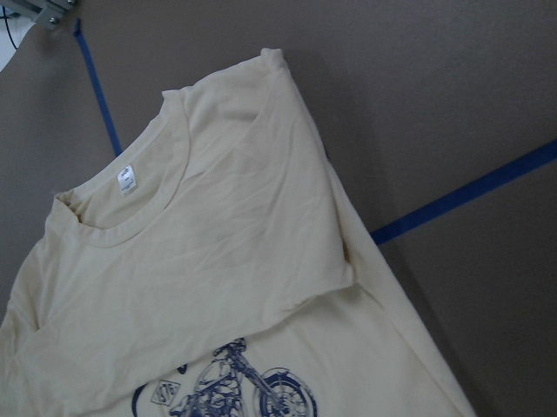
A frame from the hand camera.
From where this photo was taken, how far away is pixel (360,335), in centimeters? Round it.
27
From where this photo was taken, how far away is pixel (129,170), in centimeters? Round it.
39
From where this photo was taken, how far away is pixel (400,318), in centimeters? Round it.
26
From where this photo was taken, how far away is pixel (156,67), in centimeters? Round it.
38
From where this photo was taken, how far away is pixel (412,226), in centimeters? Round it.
26
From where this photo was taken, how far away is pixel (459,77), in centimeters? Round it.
26
